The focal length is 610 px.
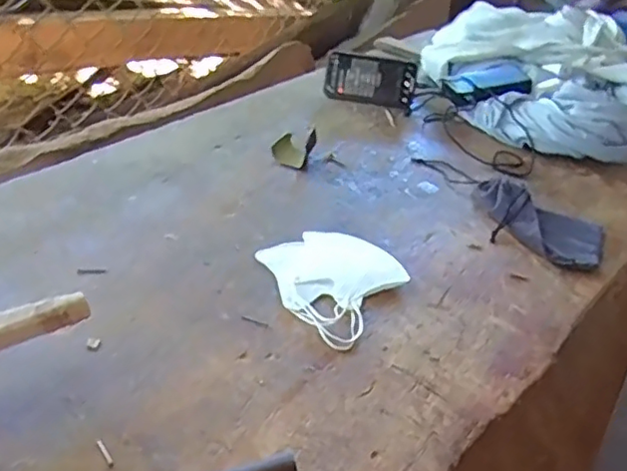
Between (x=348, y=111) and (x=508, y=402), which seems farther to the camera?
(x=348, y=111)

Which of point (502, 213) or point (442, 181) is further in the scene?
point (442, 181)

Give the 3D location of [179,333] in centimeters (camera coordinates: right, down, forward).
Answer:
(-11.3, 8.3, 51.6)

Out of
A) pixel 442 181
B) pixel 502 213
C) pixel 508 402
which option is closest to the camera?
pixel 508 402

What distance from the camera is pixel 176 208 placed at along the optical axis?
0.687 m

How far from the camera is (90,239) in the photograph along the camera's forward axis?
0.617 metres

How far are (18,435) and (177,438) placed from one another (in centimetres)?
10.9

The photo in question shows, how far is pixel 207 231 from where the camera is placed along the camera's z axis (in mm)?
654

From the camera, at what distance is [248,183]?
2.482ft

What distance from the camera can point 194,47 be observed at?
164.2cm

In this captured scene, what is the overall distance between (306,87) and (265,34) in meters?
0.684

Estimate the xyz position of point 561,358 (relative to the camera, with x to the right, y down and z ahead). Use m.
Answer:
(0.228, 0.113, 0.556)

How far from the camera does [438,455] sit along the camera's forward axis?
448 mm

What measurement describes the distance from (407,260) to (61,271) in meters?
0.340

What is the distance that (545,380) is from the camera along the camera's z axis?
524 millimetres

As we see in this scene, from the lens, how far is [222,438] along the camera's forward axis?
441mm

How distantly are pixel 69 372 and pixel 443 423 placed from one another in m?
0.294

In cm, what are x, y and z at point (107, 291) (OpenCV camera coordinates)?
(-18.6, 5.1, 55.1)

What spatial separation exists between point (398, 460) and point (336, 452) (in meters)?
0.045

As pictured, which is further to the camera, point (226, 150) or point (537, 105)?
point (537, 105)

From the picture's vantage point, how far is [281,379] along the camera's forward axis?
1.619 ft

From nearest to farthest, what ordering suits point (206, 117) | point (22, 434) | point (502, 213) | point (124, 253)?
point (22, 434) → point (124, 253) → point (502, 213) → point (206, 117)

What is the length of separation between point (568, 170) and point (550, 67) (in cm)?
25.9
